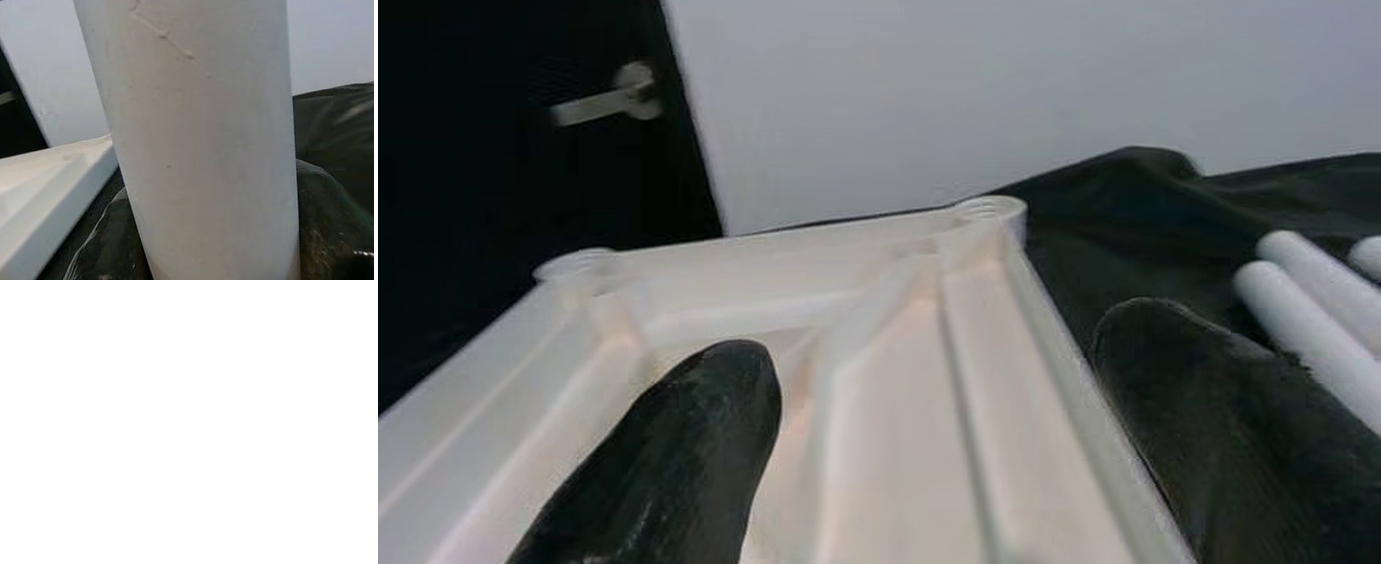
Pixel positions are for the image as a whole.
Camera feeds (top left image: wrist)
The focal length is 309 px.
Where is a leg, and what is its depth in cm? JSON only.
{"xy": [202, 143], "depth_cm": 5.5}
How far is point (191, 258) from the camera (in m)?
0.060
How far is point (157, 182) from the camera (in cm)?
5.8
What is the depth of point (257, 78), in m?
0.055
